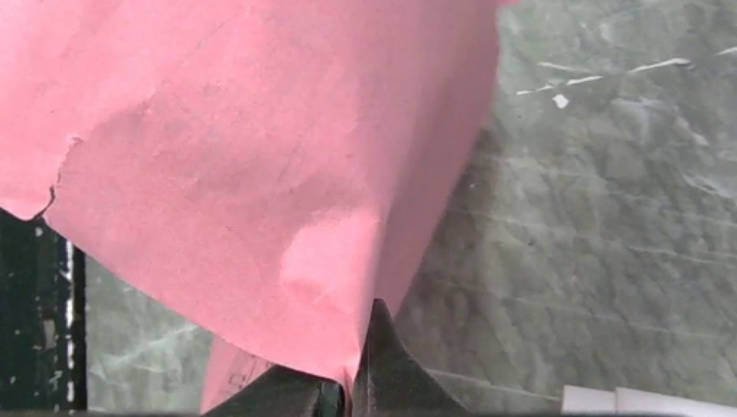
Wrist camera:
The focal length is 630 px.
Can you tell how far the page at column 224, row 80 is from the camera in cm?
Around 8.7cm

Compute the depth of the point at column 345, row 192 in camera coordinates. Use cm.
Around 9.7cm

camera to the point at column 273, row 370 distance pls
Use cm.
Around 9.6cm

Which lies at a shorter distance from the camera: the point at column 459, row 257 or the point at column 189, row 269?
The point at column 189, row 269

